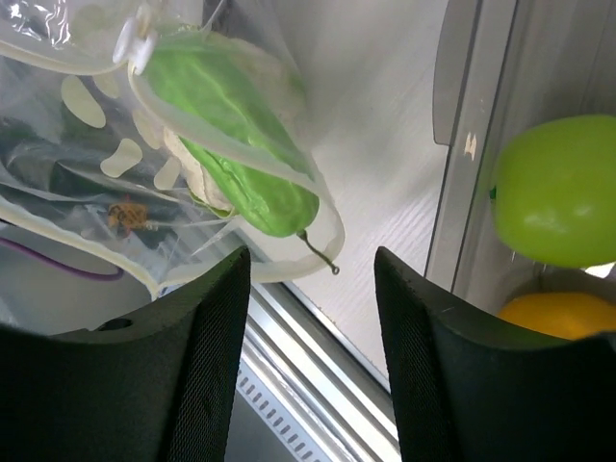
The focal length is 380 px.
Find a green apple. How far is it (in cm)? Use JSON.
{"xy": [554, 197], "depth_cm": 17.8}
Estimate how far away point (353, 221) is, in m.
0.322
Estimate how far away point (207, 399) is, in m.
0.092
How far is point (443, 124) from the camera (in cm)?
18.5
